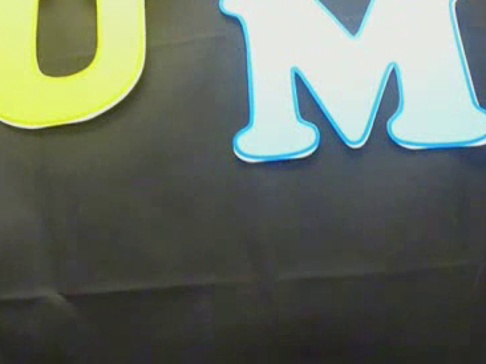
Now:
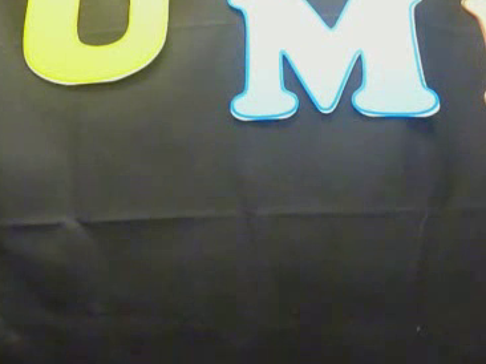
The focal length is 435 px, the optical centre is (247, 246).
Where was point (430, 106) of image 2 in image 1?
out of view
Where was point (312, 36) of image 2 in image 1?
[330, 46]
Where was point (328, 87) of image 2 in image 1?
[356, 112]
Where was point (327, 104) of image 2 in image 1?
[356, 135]
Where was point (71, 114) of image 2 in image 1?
[38, 165]
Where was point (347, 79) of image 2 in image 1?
[379, 100]
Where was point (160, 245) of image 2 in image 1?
[161, 319]
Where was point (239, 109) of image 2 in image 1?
[245, 148]
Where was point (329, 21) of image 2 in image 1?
[351, 26]
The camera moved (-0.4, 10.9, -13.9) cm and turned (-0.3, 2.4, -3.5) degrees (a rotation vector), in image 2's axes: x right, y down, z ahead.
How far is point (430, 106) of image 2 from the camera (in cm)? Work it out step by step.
Match in image 1: out of view, so can't triangulate
Depth by eye ≈ 66.7 cm
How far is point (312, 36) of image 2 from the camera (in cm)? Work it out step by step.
Match in image 1: (330, 46)
Lens distortion: too large to triangulate
Depth by eye ≈ 66.2 cm
